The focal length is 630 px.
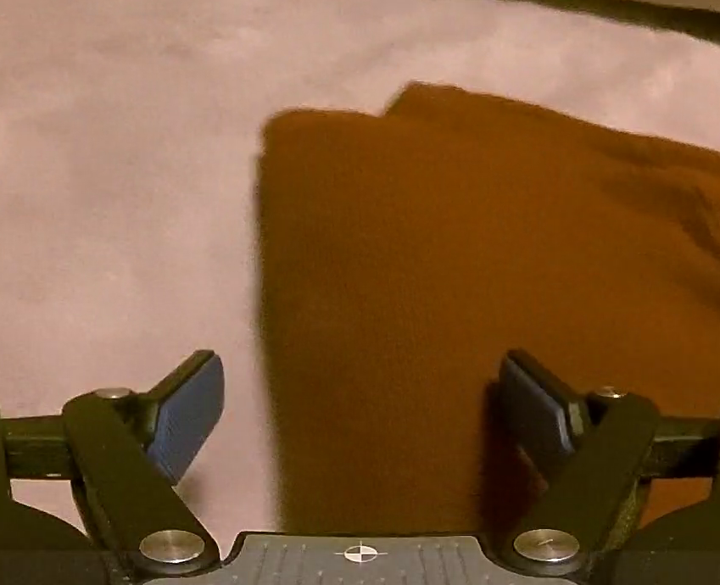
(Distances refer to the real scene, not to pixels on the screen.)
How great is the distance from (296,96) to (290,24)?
0.060 meters

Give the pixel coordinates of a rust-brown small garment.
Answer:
(543, 275)

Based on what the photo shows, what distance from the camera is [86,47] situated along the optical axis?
12.56 inches

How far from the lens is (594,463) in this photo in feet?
0.272

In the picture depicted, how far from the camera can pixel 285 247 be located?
0.263 meters

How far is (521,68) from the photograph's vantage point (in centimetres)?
34.6

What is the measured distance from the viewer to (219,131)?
0.301 meters

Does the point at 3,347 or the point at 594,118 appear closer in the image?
the point at 3,347

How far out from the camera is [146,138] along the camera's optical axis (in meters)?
0.296

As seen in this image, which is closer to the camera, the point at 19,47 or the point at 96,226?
the point at 96,226

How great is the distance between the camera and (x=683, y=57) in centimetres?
37.3

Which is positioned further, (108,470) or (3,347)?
(3,347)

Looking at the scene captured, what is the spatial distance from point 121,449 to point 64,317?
19.1cm

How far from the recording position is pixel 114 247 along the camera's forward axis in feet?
0.881

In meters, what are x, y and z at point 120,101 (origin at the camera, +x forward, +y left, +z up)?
(0.304, 0.126, 0.097)

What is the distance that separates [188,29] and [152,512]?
0.323 metres

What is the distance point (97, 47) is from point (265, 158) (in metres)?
0.133

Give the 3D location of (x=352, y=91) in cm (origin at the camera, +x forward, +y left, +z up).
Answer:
(32.1, 0.4, 10.4)
